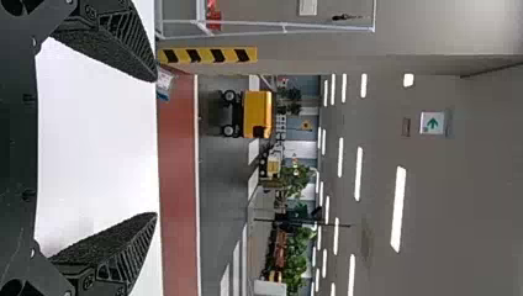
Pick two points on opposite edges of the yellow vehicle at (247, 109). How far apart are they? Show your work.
True size ~ 70.0 cm
Opposite edges: (247, 91), (247, 137)
Size in the image = 137 - 91 = 46 px
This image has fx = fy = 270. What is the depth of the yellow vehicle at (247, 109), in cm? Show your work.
Depth = focal length * true size / size in the image = 270 * 70.0 / 46 = 410.9 cm
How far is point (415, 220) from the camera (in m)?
3.483
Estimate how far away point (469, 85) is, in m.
2.455
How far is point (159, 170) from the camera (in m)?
2.324
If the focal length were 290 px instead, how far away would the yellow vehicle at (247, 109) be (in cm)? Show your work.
Depth = focal length * true size / size in the image = 290 * 70.0 / 46 = 441.3 cm
